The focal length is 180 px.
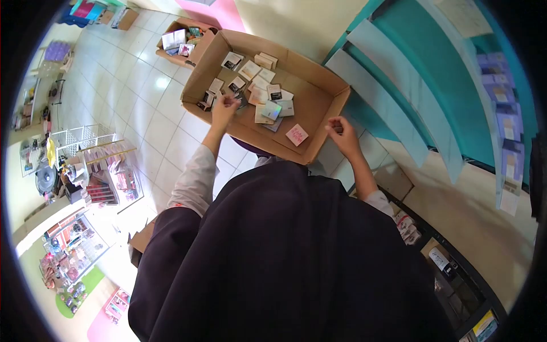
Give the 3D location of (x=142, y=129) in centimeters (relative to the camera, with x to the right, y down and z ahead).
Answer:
(-117.9, -42.7, 119.9)

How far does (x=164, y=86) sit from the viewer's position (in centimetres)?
108.8

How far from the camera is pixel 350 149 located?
39.6cm

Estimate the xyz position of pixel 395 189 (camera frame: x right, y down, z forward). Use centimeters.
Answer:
(109.0, 11.1, 130.4)

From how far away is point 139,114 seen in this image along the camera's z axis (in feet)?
3.804

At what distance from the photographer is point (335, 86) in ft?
1.919

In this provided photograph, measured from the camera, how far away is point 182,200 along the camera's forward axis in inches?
12.20

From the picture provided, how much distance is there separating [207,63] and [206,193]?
0.541m

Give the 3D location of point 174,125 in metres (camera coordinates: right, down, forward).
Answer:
(-0.794, -0.409, 1.184)

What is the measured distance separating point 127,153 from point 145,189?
40.0 centimetres

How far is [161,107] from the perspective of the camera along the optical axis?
3.758ft

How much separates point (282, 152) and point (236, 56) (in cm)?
48.8

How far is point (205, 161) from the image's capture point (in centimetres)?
37.3

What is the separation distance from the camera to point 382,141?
1195 mm

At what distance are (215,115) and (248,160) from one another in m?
0.854

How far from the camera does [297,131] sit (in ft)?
2.376

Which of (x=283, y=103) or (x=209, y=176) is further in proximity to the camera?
(x=283, y=103)

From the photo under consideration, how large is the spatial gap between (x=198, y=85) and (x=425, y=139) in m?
1.025

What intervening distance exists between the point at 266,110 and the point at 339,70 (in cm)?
33.4
